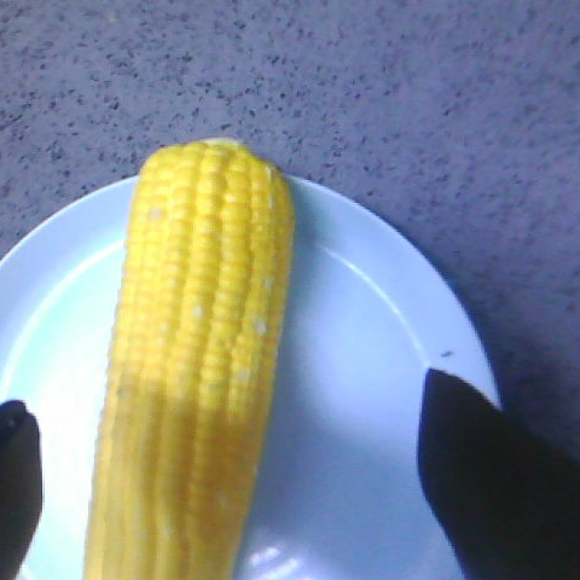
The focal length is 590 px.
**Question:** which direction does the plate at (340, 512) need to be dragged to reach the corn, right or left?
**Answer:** left

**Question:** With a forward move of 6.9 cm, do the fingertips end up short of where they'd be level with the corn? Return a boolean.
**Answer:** false

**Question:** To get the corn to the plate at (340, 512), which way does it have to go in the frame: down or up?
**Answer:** down

